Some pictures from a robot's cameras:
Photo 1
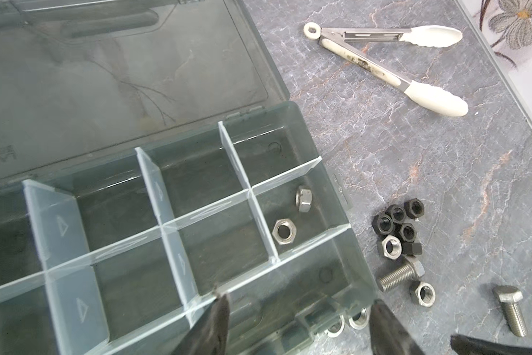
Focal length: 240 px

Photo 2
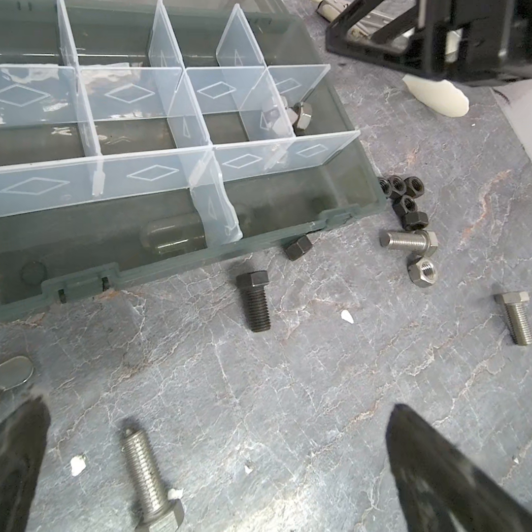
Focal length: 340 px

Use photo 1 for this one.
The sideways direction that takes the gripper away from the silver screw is left.
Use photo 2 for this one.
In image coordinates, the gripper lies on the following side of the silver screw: right.
